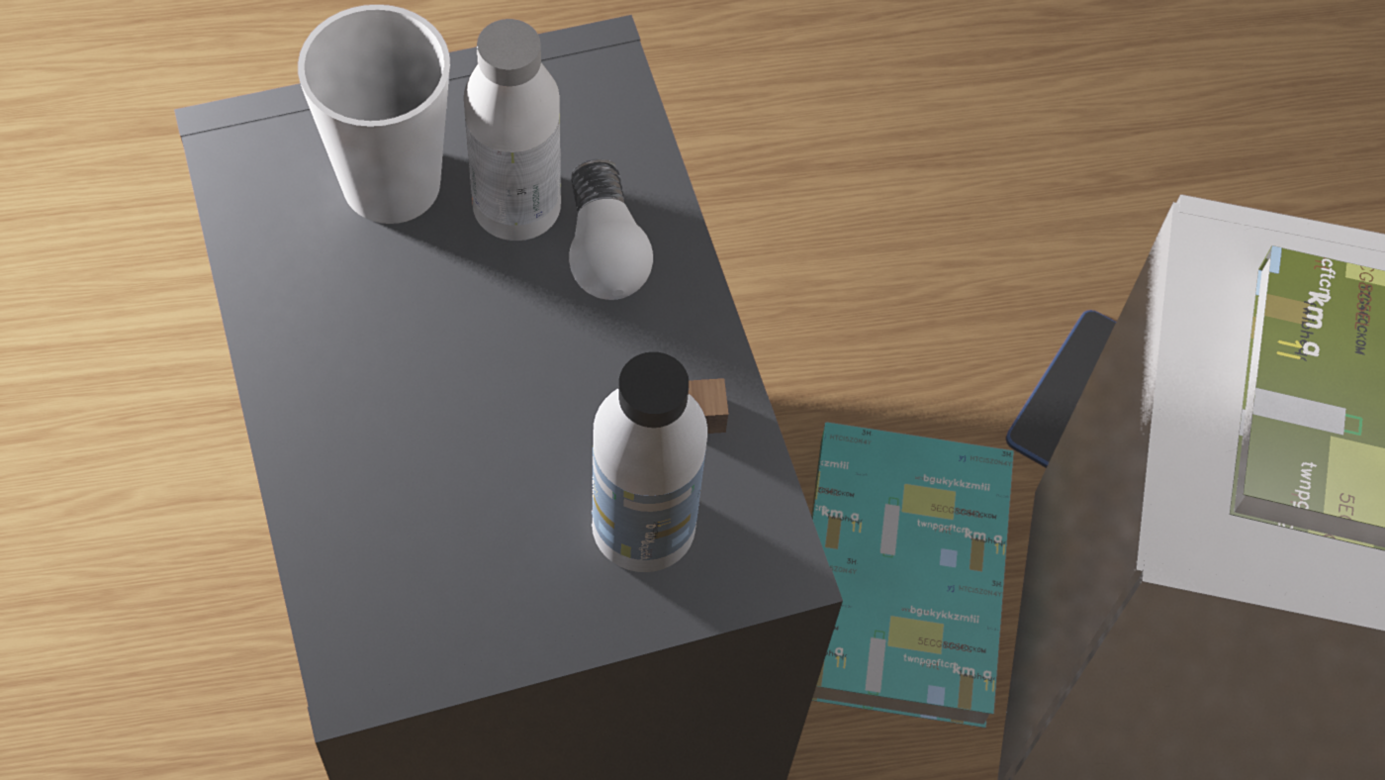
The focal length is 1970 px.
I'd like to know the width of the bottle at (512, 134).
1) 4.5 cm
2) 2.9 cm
1
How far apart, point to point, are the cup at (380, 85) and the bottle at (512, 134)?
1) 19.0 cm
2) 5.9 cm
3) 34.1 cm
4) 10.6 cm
4
